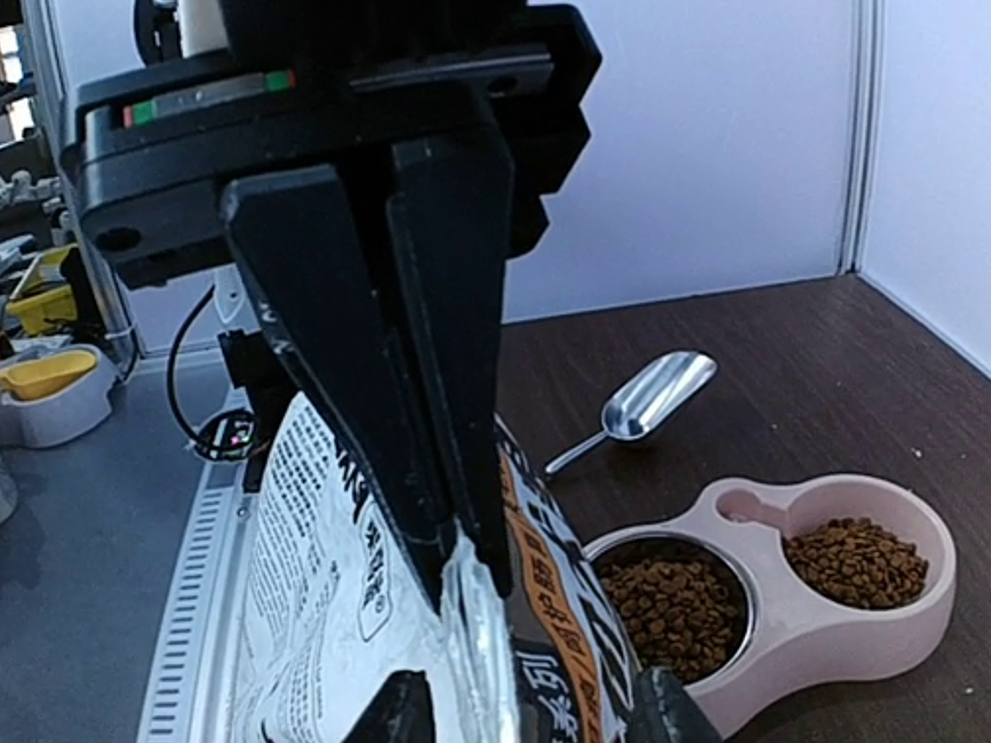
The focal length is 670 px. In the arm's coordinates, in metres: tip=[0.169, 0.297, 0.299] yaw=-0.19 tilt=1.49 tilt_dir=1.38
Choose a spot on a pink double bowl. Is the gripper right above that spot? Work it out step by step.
Pink double bowl: pixel (805, 641)
Where the gripper would land: (530, 699)
Error right in the picture: about 0.155 m
Error up in the picture: about 0.164 m
Picture right, in the arm's axes = (cos(yaw), sin(yaw)) = (cos(-0.19), sin(-0.19)) = (0.982, -0.189)
Picture up, in the arm's axes = (-sin(yaw), cos(yaw)) = (0.189, 0.982)
Move = error right * picture right + error up * picture up = 0.155 * (0.982, -0.189) + 0.164 * (0.189, 0.982) = (0.183, 0.132) m
Goal = tip + move = (0.169, 0.297) + (0.183, 0.132) = (0.352, 0.429) m
Length of the move = sqrt(0.183^2 + 0.132^2) = 0.226 m
Lined up (within 0.02 m)? 0.226 >= 0.02, so no
